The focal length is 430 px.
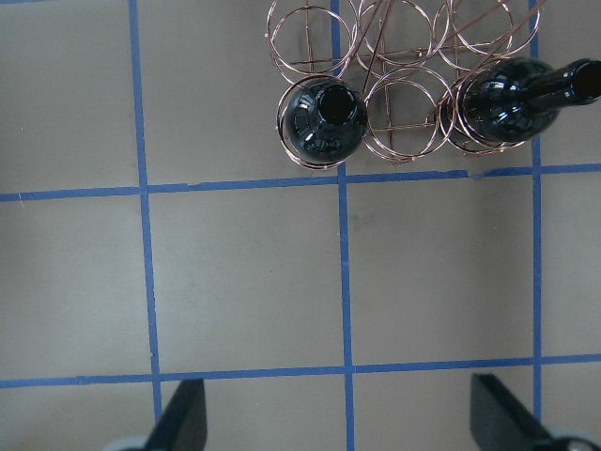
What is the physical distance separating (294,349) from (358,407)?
0.11 m

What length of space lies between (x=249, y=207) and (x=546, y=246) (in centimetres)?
37.0

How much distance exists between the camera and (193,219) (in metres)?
0.54

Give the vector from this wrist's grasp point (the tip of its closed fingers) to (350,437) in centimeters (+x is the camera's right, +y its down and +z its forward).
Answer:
(4.6, 21.5, 39.5)

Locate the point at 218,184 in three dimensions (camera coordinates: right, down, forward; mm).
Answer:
(-108, -47, 533)

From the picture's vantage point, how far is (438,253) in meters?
0.54

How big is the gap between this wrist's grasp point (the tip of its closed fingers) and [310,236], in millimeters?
380

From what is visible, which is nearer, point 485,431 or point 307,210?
point 485,431

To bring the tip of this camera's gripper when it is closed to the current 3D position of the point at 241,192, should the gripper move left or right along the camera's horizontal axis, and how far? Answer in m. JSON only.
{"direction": "left", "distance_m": 0.090}

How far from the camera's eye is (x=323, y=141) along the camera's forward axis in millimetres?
356

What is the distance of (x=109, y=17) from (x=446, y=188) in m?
0.46

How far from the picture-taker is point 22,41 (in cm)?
52.2

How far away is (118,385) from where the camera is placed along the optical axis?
553 millimetres

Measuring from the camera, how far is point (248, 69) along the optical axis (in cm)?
52.3

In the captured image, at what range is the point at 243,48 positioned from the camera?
0.52 metres

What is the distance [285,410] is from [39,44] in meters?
0.54

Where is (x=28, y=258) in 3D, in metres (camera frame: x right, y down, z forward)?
(-0.348, 0.045, 0.542)

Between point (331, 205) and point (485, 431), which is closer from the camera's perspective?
point (485, 431)

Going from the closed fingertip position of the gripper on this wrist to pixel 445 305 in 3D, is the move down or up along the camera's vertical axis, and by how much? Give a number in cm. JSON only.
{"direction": "down", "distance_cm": 4.4}

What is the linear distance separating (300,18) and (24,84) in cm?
34.4

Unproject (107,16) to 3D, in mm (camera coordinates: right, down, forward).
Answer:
(-238, -248, 519)

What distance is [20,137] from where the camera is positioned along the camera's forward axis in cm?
53.1

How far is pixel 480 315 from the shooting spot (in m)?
0.54

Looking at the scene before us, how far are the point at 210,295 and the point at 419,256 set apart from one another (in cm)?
26.4
